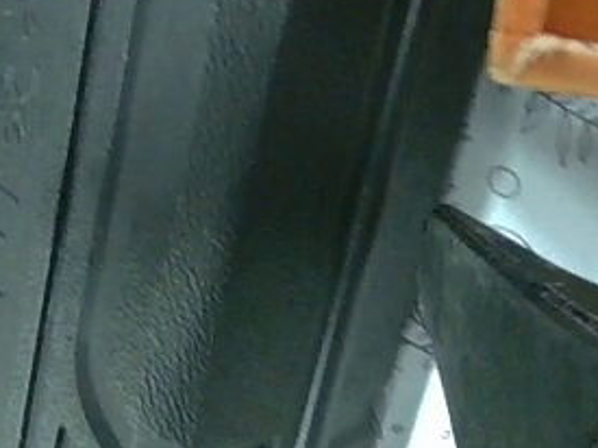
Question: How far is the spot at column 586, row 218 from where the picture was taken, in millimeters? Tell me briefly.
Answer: Close to 156 mm.

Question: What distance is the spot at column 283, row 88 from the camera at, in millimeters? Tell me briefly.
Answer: I'd estimate 124 mm.

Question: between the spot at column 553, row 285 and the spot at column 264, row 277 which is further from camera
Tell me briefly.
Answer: The spot at column 264, row 277, by depth.

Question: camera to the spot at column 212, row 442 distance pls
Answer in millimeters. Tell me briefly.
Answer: The depth is 146 mm.

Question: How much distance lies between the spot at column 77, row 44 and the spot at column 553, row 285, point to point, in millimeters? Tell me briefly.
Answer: Roughly 89 mm.

